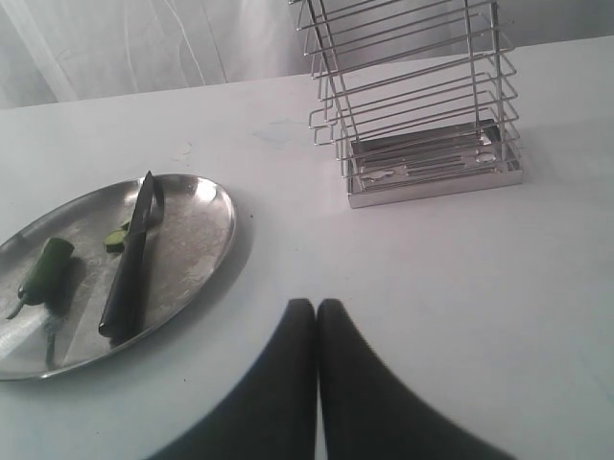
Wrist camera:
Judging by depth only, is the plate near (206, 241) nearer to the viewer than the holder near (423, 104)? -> Yes
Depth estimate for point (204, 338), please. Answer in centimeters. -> 31.5
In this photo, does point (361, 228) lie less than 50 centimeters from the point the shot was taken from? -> Yes
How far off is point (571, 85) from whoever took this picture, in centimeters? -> 51.0
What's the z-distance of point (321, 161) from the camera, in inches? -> 19.2
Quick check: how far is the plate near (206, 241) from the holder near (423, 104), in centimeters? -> 30.7
